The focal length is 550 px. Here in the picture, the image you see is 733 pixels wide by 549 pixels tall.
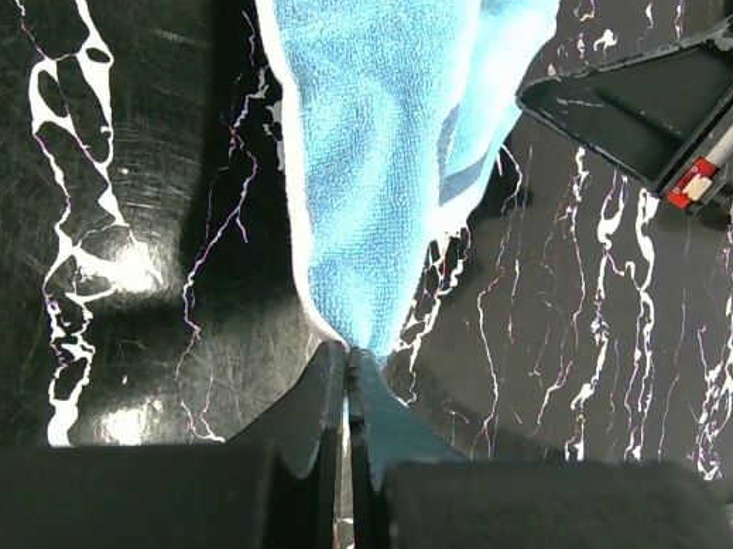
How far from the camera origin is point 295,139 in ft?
0.531

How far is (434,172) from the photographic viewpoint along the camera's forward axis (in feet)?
0.556

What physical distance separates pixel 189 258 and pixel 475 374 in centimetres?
15.8

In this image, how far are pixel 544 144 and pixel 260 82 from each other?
0.539 feet

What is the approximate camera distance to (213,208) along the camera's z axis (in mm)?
204

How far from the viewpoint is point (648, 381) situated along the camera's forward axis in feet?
1.236

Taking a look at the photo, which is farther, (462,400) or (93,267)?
(462,400)

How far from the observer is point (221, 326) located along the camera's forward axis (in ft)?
0.684

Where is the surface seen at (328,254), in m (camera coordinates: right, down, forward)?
(-0.011, -0.005, 0.153)

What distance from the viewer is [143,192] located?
190 mm

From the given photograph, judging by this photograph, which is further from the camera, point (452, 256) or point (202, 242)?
point (452, 256)

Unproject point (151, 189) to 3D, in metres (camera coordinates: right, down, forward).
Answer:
(-0.075, -0.030, 0.192)

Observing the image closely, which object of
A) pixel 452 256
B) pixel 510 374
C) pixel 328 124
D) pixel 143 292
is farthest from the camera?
pixel 510 374

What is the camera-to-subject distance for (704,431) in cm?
42.6

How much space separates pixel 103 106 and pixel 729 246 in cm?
44.1

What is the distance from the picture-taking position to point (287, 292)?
223mm

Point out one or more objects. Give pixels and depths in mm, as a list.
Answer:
- towel (382, 131): 167 mm

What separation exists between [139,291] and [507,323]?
18.8 centimetres
